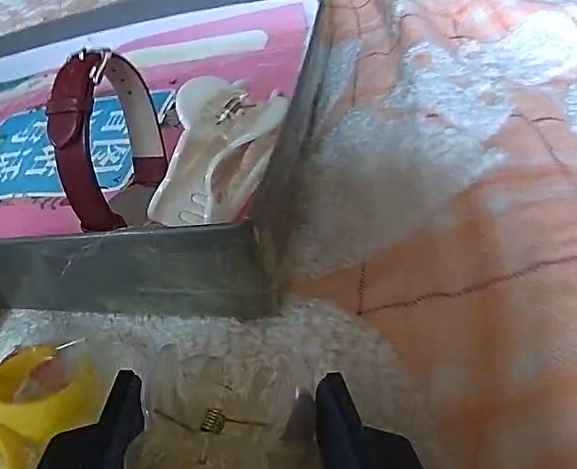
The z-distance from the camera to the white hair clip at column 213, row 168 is 176 mm.
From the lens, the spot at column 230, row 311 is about 167 mm away.
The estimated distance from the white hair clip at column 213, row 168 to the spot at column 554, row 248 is 110 mm.
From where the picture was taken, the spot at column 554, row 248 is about 149 mm away.
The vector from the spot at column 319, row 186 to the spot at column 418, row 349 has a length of 87 mm.
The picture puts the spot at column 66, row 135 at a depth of 161 mm.
